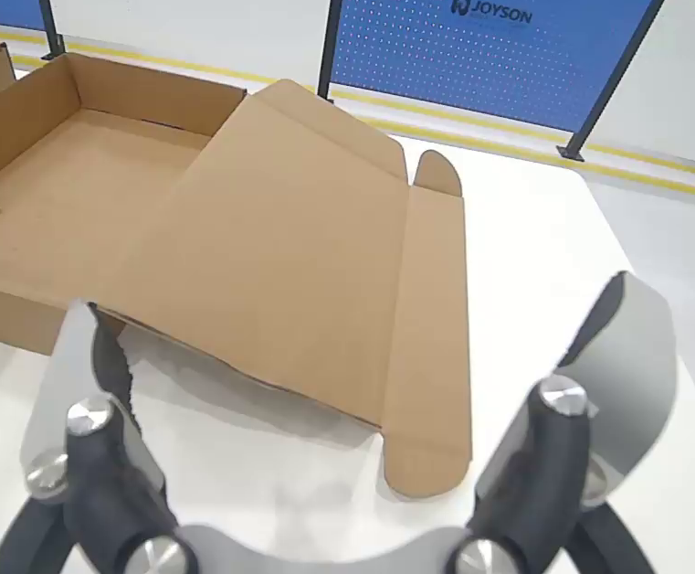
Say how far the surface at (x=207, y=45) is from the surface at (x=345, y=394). 98.2 inches
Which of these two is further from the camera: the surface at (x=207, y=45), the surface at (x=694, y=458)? the surface at (x=207, y=45)
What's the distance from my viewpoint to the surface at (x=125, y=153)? 17.9 inches
